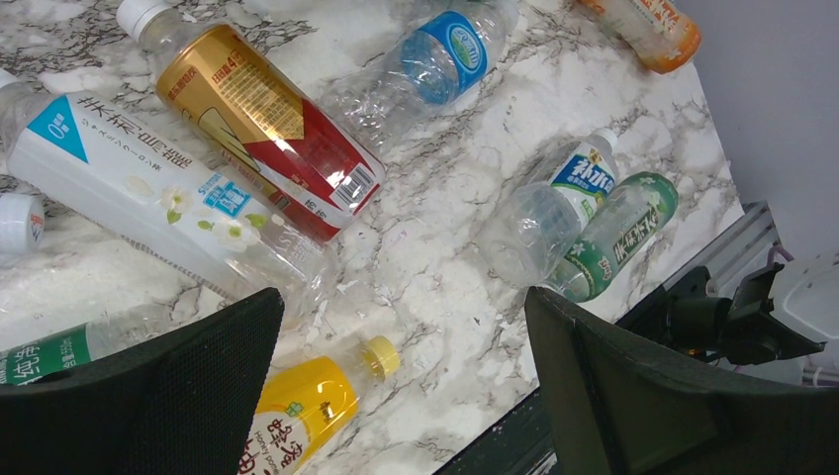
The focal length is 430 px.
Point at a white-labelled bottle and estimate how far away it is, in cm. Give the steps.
Location: (534, 225)
Opposite edges: (524, 179), (584, 226)
Size in the image = √((584 − 524)² + (226 − 179)²) = 76 px
Real size ≈ 6.8 cm
Depth = focal length × real size / size in the image = 430 × 6.8 / 76 = 38.5 cm
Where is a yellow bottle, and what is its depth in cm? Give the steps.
Location: (307, 406)
Opposite edges: (282, 372), (336, 432)
Size in the image = √((336 − 282)² + (432 − 372)²) = 81 px
Real size ≈ 5.2 cm
Depth = focal length × real size / size in the image = 430 × 5.2 / 81 = 27.6 cm
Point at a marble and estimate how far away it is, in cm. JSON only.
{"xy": [569, 84], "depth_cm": 48.8}
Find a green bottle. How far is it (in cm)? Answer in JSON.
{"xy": [636, 212], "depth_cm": 42.7}
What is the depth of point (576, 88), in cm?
49.3
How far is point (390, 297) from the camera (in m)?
0.36
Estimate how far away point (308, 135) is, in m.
0.27
